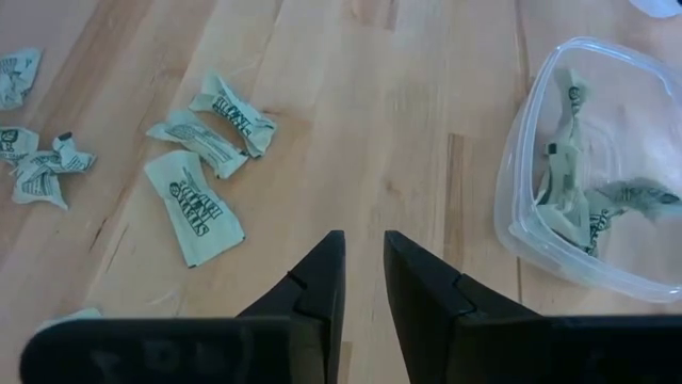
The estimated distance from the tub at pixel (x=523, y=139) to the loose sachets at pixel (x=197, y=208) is 17.6 cm.
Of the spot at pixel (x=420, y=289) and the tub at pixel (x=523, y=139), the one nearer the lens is the spot at pixel (x=420, y=289).
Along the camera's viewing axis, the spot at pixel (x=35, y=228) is 17.6 cm out.
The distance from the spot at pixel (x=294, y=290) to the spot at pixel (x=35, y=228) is 18.3 cm.
